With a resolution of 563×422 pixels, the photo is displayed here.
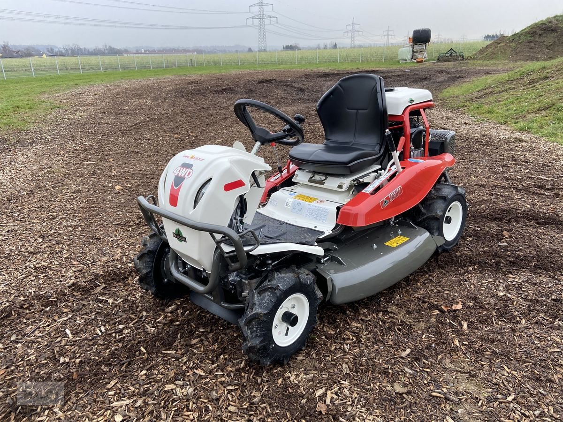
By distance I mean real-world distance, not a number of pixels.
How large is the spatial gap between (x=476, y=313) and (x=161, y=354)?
2.40 m

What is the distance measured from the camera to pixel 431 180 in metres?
3.98

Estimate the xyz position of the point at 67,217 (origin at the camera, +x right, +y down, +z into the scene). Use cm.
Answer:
(-273, 8, 533)

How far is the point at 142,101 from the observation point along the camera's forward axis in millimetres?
13352

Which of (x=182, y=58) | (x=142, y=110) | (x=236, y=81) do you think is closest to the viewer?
(x=142, y=110)

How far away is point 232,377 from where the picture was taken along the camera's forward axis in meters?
2.71

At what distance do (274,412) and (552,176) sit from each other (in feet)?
18.7

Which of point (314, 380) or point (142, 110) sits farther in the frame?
point (142, 110)

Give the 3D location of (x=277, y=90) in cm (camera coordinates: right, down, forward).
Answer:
(-16, -437, 1519)

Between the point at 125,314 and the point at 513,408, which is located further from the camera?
the point at 125,314

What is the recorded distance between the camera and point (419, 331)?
3109 millimetres

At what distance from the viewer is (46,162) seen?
25.5 ft

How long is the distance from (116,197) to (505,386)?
5.18 meters

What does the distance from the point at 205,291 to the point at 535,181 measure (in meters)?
5.37

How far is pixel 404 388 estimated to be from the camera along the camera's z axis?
8.49ft

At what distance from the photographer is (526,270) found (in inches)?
150

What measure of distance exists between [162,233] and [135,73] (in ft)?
84.2

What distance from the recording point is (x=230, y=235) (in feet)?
7.76

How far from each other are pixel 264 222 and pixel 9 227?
3.46 meters

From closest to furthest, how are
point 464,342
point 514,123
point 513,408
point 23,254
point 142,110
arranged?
point 513,408, point 464,342, point 23,254, point 514,123, point 142,110

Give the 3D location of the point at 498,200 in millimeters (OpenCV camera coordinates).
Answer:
(2787, -130, 5387)

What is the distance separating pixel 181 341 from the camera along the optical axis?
302 cm

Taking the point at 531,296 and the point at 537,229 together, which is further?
the point at 537,229
